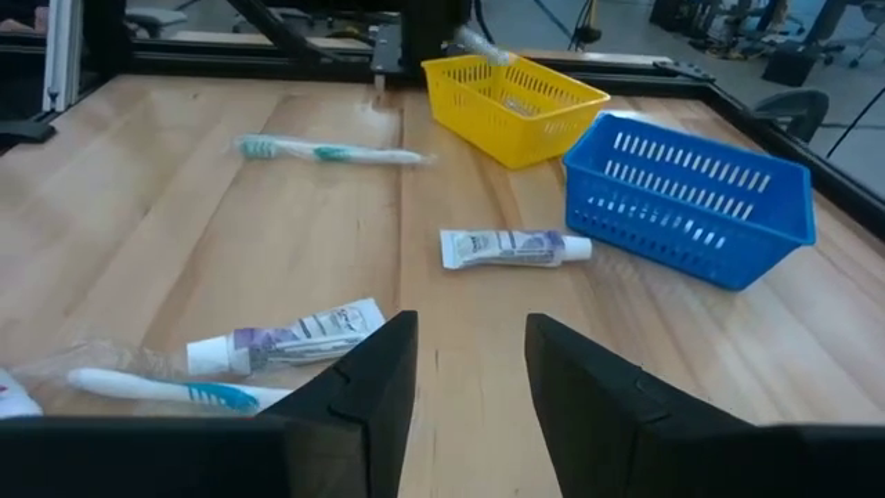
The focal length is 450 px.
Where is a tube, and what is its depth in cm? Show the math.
Position in the image: (535, 248)
Endpoints: (441, 249), (591, 249)
Size in pixels = 591 - 441 = 150 px
Physical size: about 10.0 cm
Distance = focal length * physical size / size in pixels = 450 * 10.0 / 150 = 30.0 cm
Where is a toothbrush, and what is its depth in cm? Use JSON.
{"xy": [108, 382], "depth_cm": 21.0}
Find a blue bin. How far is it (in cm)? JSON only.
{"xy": [674, 172], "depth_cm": 36.6}
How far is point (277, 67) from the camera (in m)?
0.522
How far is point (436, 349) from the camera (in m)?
0.247
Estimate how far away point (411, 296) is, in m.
0.276
